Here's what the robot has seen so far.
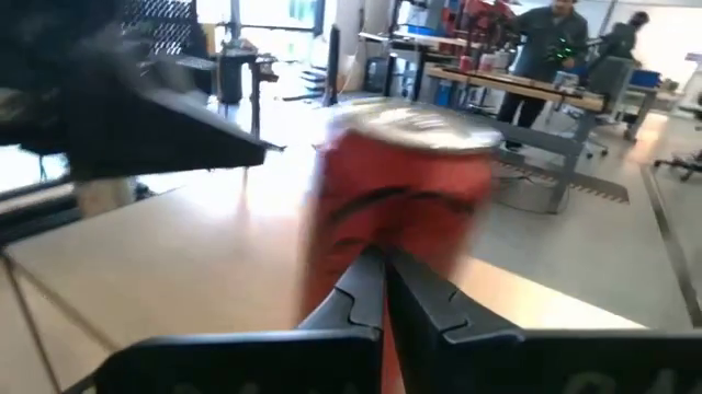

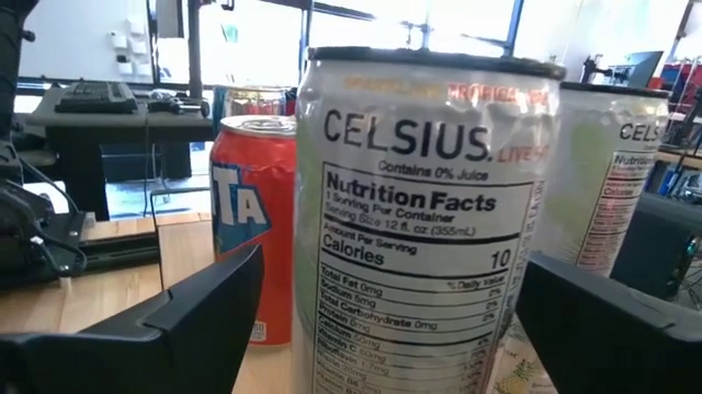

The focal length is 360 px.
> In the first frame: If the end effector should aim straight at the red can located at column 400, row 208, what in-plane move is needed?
Right 1 millimeter and up 17 millimeters
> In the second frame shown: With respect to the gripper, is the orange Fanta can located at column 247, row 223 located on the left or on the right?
Left
